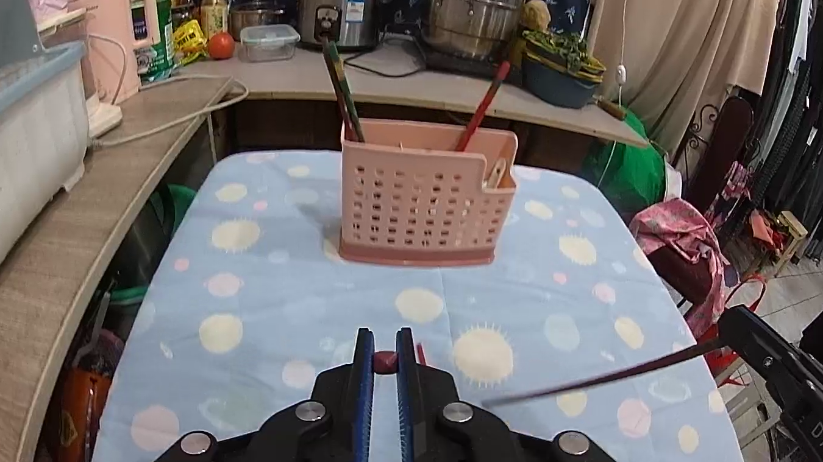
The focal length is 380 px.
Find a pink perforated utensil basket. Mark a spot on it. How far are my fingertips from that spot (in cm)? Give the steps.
Where the fingertips would meet: at (384, 338), depth ≈ 13.1 cm
Pink perforated utensil basket: at (419, 204), depth ≈ 37.6 cm
Ahead = object depth − fingertip depth = 37.6 − 13.1 = 24.5 cm
Right of the fingertips ≈ 3.5 cm
Down from the fingertips ≈ -7.1 cm
Straight-line distance = √(ahead² + right² + down²) = √(24.5² + 3.5² + (-7.1)²) = 25.7 cm
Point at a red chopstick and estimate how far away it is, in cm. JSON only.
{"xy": [503, 69], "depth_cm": 35.2}
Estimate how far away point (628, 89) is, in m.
1.173
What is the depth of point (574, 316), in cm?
38.7
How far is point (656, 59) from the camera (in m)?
1.029
